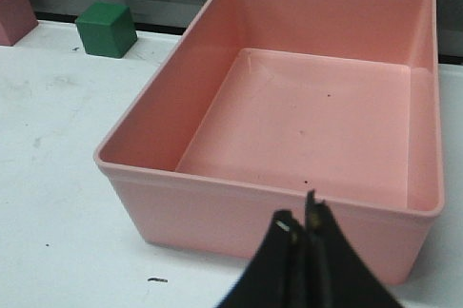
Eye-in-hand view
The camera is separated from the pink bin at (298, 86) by 21 in.
